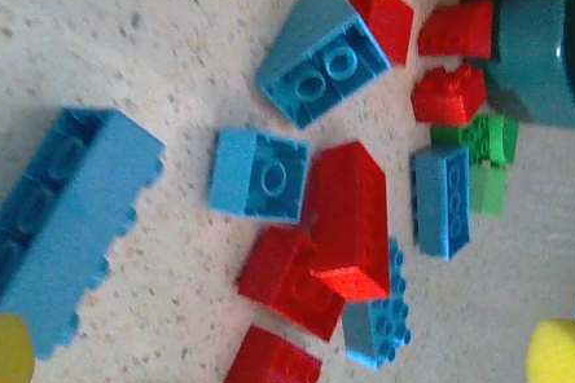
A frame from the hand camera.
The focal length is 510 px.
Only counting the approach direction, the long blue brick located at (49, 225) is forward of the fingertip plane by 0.03 m.
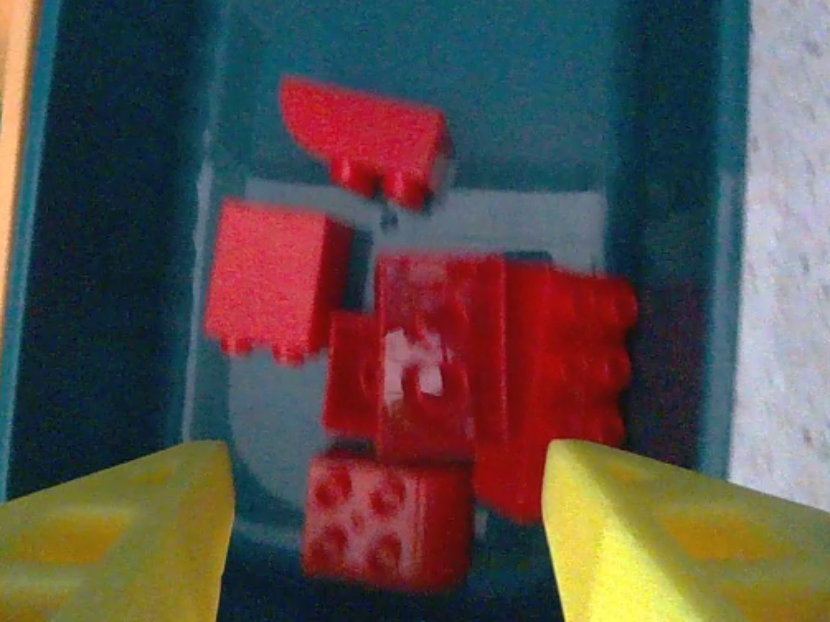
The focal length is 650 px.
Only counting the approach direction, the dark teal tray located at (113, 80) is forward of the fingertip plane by 0.11 m.
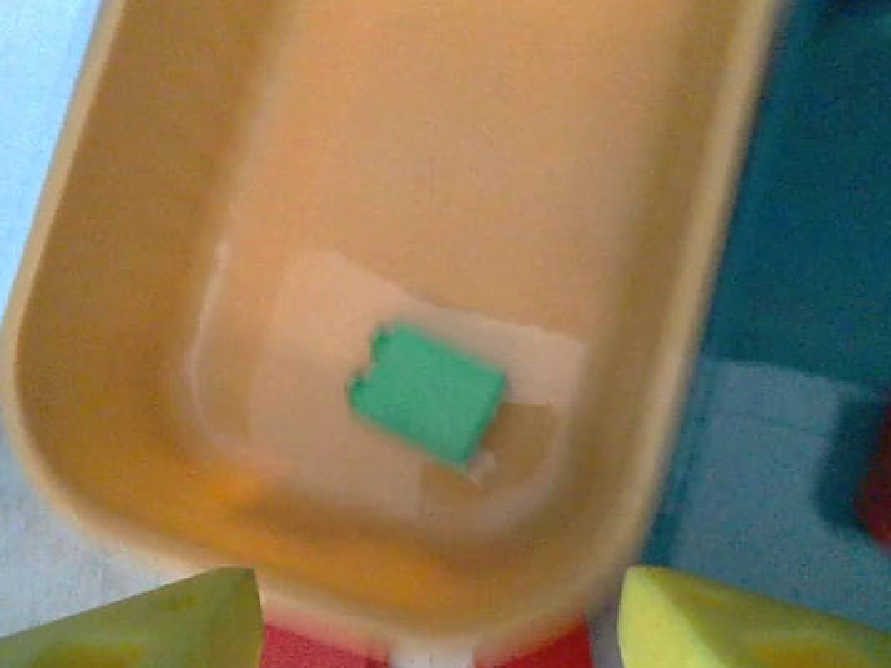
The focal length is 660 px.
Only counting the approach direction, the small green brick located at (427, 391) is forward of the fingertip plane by 0.10 m.
